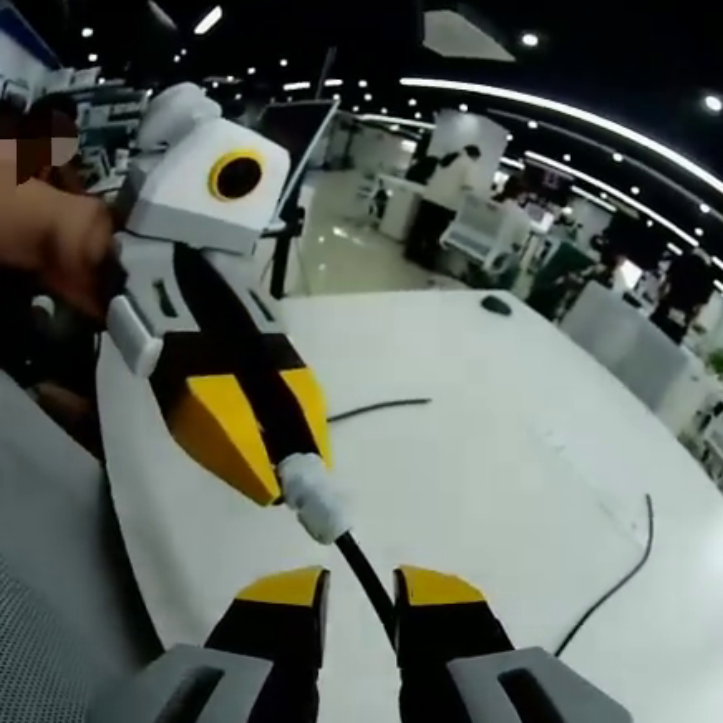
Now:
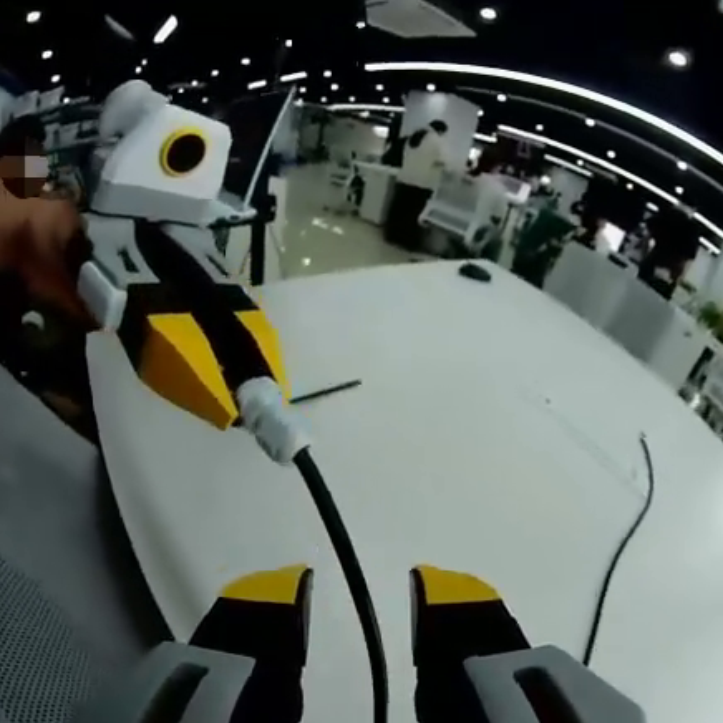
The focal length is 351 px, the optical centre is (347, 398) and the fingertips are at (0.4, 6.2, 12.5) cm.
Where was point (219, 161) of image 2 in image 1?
[274, 189]
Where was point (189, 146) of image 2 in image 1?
[244, 170]
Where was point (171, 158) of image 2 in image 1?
[222, 181]
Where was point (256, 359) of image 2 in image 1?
[302, 431]
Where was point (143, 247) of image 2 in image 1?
[182, 281]
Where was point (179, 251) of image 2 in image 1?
[222, 286]
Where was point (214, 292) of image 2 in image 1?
[259, 345]
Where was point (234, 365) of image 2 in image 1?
[277, 436]
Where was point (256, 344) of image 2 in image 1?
[302, 413]
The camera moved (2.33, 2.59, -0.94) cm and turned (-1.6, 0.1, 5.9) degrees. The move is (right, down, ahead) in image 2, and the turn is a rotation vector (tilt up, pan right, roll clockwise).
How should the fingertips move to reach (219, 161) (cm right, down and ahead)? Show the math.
Same point in image 1: (274, 189)
Lens distortion: too large to triangulate
Depth ≈ 16.2 cm
Right of the camera ≈ -7.5 cm
Down from the camera ≈ -14.0 cm
From the fingertips = (right, down, depth) − fingertips = (-7.5, -14.0, 16.2) − (0.4, 6.2, 12.5) = (-7.9, -20.2, 3.7) cm
Would closing now pinch that exact spot? no
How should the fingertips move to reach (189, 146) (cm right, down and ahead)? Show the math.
Same point in image 1: (244, 170)
Lens distortion: too large to triangulate
Depth ≈ 14.1 cm
Right of the camera ≈ -8.6 cm
Down from the camera ≈ -13.8 cm
From the fingertips = (right, down, depth) − fingertips = (-8.6, -13.8, 14.1) − (0.4, 6.2, 12.5) = (-9.0, -20.0, 1.6) cm
Would closing now pinch that exact spot? no
